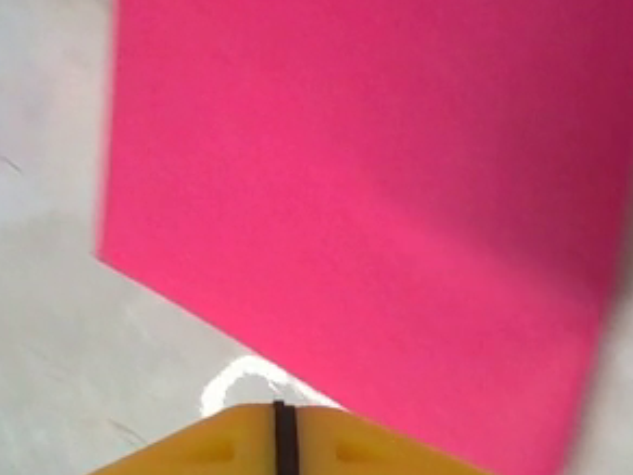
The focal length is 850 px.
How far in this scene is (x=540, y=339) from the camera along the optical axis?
0.12 meters

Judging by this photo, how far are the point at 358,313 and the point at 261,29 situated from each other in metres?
0.05

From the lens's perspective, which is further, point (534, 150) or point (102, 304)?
point (102, 304)

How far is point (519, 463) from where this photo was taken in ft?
0.42

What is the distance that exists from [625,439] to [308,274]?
54 millimetres

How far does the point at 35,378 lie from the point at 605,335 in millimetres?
167

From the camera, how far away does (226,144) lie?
145 mm

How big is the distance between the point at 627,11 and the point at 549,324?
1.70 inches

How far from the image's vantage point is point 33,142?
18.8cm

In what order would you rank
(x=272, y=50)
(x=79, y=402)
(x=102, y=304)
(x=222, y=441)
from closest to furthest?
(x=222, y=441) < (x=272, y=50) < (x=102, y=304) < (x=79, y=402)

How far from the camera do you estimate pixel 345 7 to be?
0.12 metres

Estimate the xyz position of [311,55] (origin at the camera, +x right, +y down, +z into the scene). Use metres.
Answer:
(-0.001, -0.027, 0.125)

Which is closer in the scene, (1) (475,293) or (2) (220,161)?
(1) (475,293)

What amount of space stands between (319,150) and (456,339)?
0.113ft

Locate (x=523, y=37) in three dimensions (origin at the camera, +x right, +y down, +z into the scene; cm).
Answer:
(2.5, -2.4, 10.2)

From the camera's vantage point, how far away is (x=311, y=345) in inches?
5.93

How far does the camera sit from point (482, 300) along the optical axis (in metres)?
0.12

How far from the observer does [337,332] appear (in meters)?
0.14

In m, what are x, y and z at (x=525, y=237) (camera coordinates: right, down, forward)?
(0.027, 0.000, 0.114)

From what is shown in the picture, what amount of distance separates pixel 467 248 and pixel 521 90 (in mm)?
25

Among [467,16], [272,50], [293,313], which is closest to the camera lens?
[467,16]

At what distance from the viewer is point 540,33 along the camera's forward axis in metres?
0.10

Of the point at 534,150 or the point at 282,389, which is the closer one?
the point at 534,150
